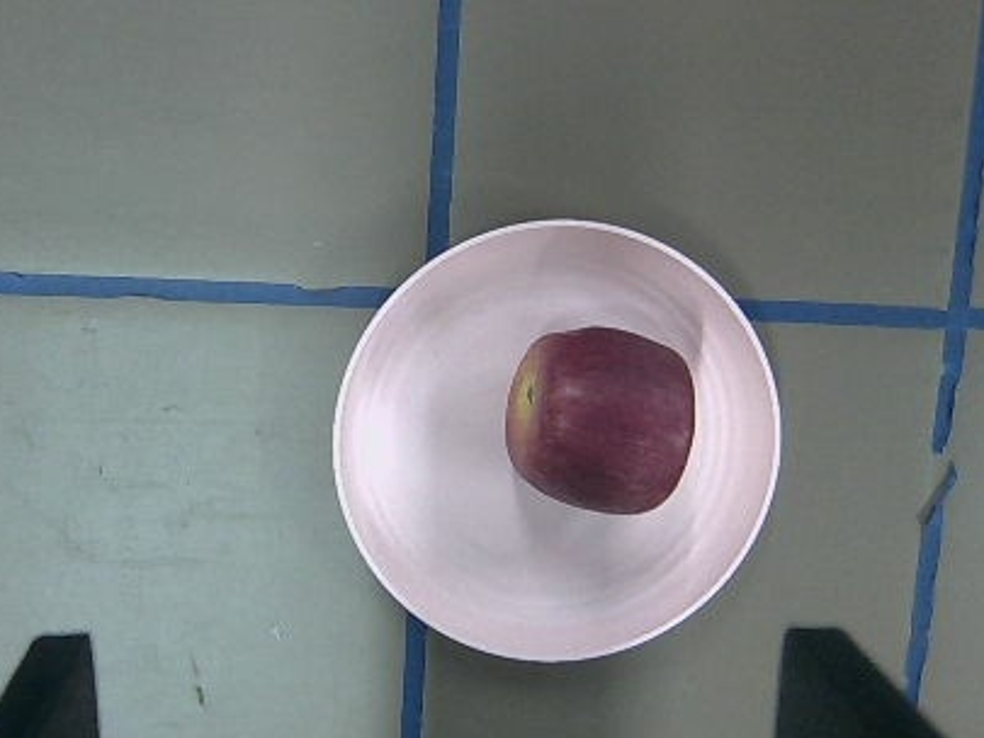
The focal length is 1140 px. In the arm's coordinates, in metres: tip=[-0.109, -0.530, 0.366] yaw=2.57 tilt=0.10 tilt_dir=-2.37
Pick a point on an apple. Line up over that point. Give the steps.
Apple: pixel (601, 406)
Going straight down, the gripper lands at: (379, 382)
Gap right in the picture: about 0.085 m
Gap up in the picture: about -0.003 m
Picture right, in the arm's axes = (cos(yaw), sin(yaw)) = (cos(2.57), sin(2.57)) = (-0.841, 0.541)
Picture up, in the arm's axes = (-sin(yaw), cos(yaw)) = (-0.541, -0.841)
Move = gap right * picture right + gap up * picture up = 0.085 * (-0.841, 0.541) + (-0.003) * (-0.541, -0.841) = (-0.070, 0.049) m
New position = tip + move = (-0.109, -0.530) + (-0.070, 0.049) = (-0.179, -0.481) m
Length of the move = sqrt((-0.070)^2 + 0.049^2) = 0.085 m
Lined up before moving (within 0.02 m)? 0.085 >= 0.02, so no
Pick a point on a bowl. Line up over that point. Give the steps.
Bowl: pixel (513, 571)
Going straight down, the gripper lands at: (379, 382)
Gap right in the picture: about 0.061 m
Gap up in the picture: about -0.090 m
Picture right, in the arm's axes = (cos(yaw), sin(yaw)) = (cos(2.57), sin(2.57)) = (-0.841, 0.541)
Picture up, in the arm's axes = (-sin(yaw), cos(yaw)) = (-0.541, -0.841)
Move = gap right * picture right + gap up * picture up = 0.061 * (-0.841, 0.541) + (-0.090) * (-0.541, -0.841) = (-0.003, 0.109) m
New position = tip + move = (-0.109, -0.530) + (-0.003, 0.109) = (-0.112, -0.421) m
Length of the move = sqrt((-0.003)^2 + 0.109^2) = 0.109 m
Lined up before moving (within 0.02 m)? 0.109 >= 0.02, so no
